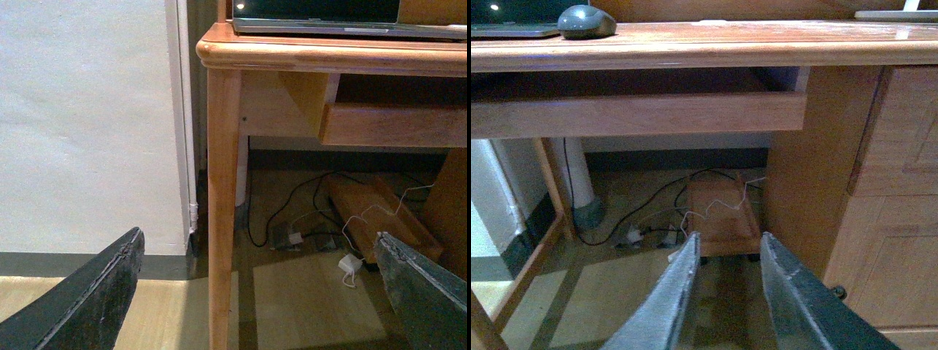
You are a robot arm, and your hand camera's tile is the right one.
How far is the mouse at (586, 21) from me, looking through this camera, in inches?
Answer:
14.8 in
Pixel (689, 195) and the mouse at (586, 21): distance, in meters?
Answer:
0.880 m
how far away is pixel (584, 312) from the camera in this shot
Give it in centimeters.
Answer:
84.4 cm
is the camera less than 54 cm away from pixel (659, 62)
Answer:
yes
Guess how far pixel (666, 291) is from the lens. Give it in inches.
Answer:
2.8 in
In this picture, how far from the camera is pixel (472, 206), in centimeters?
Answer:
77.8 cm
